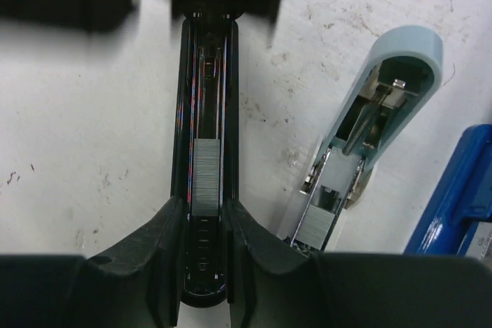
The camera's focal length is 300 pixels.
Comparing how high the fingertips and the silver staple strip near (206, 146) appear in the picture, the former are lower.
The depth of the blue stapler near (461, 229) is 13.0 centimetres.
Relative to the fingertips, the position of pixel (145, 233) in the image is lower.
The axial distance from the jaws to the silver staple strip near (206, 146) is 1.4 centimetres.
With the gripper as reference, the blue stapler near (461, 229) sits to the right.
